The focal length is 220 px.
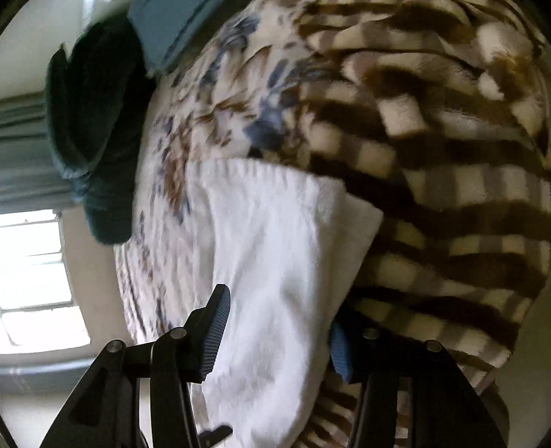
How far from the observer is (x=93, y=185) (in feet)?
1.786

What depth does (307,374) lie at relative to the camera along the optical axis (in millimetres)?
102

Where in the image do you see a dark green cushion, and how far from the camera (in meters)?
(92, 130), 0.439 meters

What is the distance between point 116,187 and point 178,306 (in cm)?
49.9

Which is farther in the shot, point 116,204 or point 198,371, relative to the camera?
point 116,204

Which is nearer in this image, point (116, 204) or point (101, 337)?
point (116, 204)

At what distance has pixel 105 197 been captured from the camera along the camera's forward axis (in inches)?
23.25

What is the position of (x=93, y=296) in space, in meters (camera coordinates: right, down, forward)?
(-1.829, 0.712, 1.625)

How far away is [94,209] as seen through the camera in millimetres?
597

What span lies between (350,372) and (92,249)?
230.4 centimetres

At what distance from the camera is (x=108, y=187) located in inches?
22.78

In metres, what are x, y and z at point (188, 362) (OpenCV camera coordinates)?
(-0.029, 0.047, 0.062)

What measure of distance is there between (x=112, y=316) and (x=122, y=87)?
2314mm

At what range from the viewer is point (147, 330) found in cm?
70.3

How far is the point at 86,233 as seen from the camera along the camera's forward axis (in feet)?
4.970

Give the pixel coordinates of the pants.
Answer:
[274,240]

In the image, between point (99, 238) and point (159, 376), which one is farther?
point (99, 238)

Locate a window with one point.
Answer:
(27, 276)

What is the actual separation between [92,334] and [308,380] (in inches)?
108.93

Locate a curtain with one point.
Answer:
(12, 149)

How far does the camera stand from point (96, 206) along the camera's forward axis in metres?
0.593
